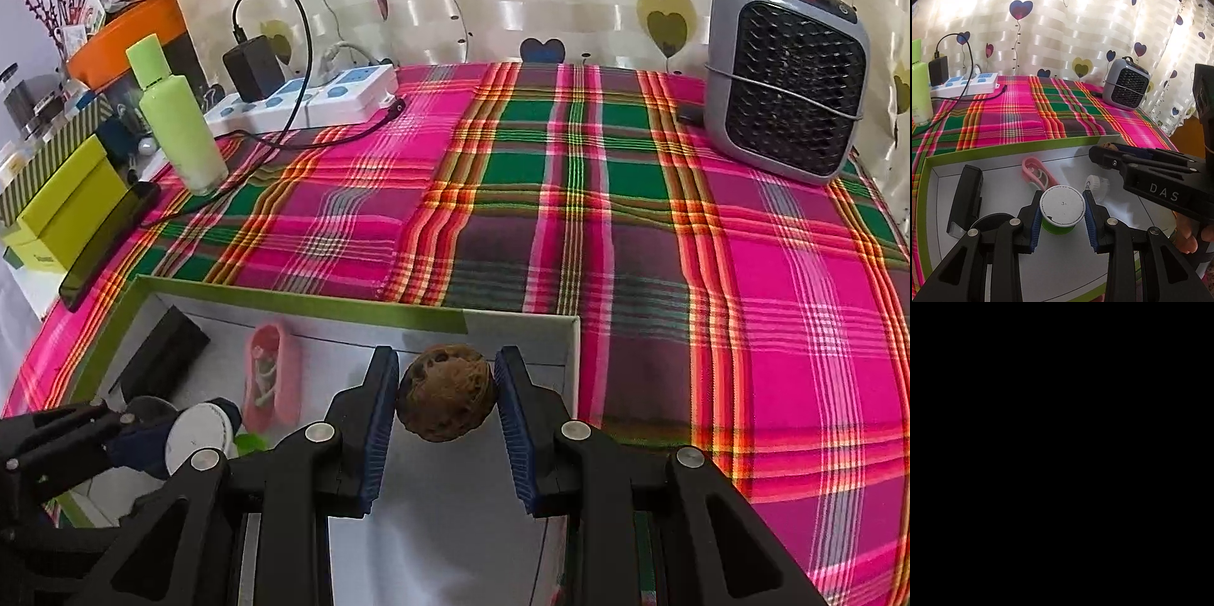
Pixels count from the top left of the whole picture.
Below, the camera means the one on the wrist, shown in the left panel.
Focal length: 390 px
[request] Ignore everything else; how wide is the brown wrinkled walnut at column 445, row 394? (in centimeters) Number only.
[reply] 2.8
